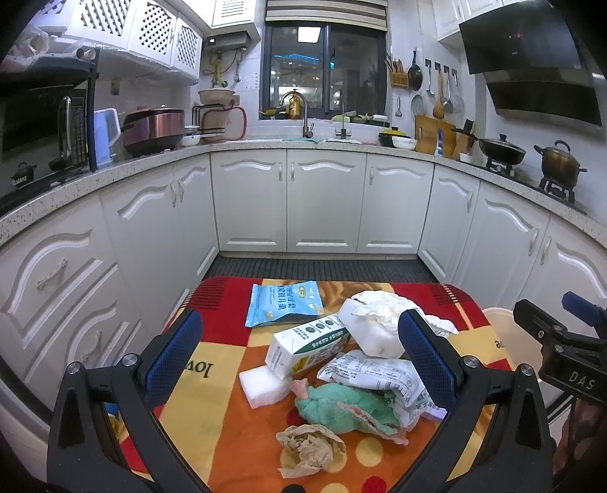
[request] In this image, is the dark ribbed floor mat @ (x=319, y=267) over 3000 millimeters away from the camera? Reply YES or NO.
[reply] NO
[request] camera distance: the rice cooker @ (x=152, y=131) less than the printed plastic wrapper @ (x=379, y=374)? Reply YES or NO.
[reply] NO
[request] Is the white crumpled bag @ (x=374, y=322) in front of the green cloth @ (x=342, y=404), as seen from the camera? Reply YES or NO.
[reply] NO
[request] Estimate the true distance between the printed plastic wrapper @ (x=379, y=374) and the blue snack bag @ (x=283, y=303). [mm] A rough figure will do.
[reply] 181
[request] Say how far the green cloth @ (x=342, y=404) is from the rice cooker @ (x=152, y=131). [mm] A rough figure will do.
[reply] 1157
